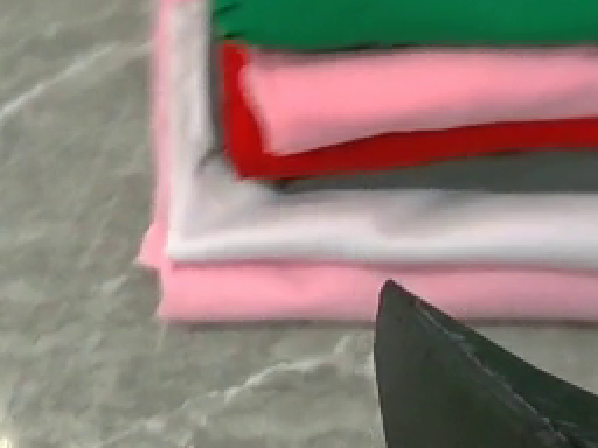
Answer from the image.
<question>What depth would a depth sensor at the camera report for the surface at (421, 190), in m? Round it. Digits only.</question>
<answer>0.40</answer>
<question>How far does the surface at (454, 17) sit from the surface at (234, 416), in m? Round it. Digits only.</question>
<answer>0.19</answer>
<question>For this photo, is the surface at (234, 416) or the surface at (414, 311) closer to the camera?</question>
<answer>surface at (414, 311)</answer>
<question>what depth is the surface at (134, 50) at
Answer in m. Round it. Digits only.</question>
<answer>0.46</answer>
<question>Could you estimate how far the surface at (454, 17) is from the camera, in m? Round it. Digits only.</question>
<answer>0.33</answer>
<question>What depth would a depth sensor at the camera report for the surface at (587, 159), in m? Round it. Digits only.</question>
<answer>0.40</answer>
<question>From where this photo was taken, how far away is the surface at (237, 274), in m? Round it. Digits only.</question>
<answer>0.40</answer>
